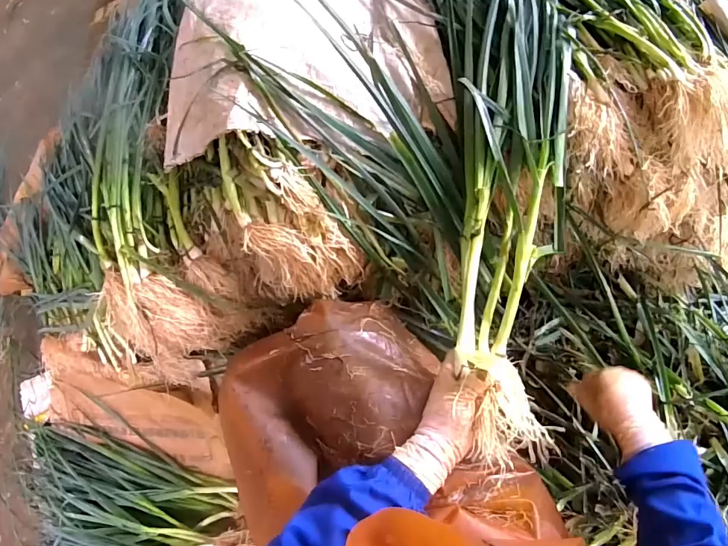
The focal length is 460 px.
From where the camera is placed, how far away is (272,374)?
0.548 m

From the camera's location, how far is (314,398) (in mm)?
523

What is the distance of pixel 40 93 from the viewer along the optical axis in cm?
212.5

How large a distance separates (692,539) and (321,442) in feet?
1.484

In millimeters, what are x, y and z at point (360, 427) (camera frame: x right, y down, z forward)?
(-6, 173, 494)

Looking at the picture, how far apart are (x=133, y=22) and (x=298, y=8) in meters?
0.390

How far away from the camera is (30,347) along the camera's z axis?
1.112m

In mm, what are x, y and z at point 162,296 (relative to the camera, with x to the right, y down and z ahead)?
(-272, 25, 576)

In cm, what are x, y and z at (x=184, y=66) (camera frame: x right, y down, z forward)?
(-25.1, -29.6, 56.0)

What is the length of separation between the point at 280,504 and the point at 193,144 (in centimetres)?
47.2

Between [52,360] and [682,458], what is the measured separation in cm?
121.1

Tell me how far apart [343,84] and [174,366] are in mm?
537

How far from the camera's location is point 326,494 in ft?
1.409

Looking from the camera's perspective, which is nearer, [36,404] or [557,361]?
[557,361]

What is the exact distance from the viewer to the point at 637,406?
0.458 metres

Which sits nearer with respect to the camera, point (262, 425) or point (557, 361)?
point (262, 425)

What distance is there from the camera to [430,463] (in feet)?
1.420

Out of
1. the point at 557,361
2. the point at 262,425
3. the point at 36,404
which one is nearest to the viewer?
the point at 262,425

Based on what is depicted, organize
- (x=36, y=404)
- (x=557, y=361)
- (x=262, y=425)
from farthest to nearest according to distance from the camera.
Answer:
(x=36, y=404)
(x=557, y=361)
(x=262, y=425)

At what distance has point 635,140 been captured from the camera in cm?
49.3

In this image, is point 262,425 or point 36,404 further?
point 36,404

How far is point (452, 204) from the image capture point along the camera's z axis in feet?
1.831

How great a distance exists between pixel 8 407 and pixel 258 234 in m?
1.263
